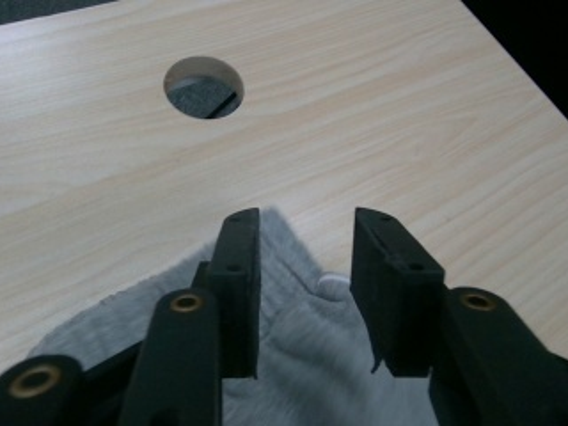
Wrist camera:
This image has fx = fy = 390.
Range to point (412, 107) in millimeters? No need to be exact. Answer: Roughly 282 millimetres
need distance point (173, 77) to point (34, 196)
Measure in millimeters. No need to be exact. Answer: Roughly 111 millimetres
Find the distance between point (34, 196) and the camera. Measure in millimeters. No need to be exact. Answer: Roughly 193 millimetres
